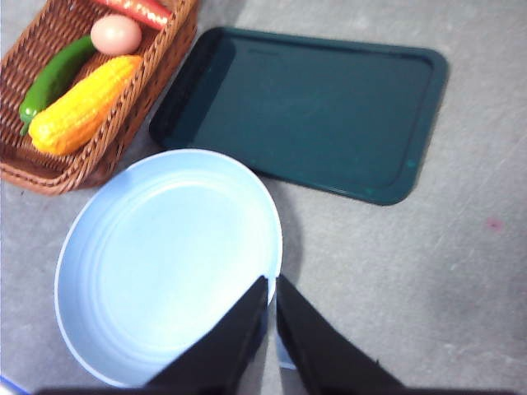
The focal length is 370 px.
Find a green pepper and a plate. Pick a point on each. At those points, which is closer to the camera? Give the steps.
Green pepper: pixel (52, 82), depth ≈ 41.9 cm
Plate: pixel (163, 250), depth ≈ 33.7 cm
Comparison: 33.7 < 41.9
Answer: plate
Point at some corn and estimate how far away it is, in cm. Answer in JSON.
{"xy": [67, 125], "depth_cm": 34.4}
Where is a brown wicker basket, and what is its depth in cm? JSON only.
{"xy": [62, 20], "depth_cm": 44.8}
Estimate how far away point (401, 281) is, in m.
0.279
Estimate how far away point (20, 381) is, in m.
0.316
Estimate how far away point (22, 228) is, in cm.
38.8
